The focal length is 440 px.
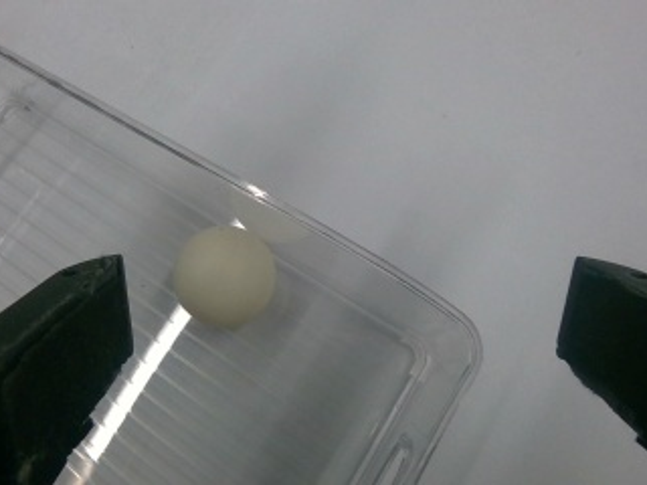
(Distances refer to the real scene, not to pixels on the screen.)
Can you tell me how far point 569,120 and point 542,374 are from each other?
120 mm

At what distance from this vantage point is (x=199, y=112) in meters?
0.228

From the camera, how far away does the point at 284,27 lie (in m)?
0.237

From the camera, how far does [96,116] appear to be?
0.231 meters

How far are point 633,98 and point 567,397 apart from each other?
5.68 inches

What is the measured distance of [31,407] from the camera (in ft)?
0.191

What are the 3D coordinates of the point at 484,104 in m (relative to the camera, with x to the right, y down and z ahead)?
(0.079, -0.068, 0.218)

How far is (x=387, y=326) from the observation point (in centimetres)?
19.5

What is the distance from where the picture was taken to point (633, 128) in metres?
0.210

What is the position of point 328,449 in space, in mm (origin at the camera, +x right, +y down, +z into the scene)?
(2, 86, 182)

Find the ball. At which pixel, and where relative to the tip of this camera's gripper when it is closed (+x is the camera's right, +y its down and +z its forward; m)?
[225,273], offset (-0.047, 0.006, 0.074)

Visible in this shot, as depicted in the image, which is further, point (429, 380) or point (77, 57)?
point (77, 57)

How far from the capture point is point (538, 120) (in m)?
0.215

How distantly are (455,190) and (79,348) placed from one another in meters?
0.177

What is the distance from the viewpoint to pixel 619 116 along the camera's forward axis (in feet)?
0.696

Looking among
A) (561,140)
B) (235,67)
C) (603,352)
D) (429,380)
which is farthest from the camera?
(235,67)

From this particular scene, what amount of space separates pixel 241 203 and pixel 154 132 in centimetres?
6.4

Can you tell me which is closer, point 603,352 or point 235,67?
point 603,352
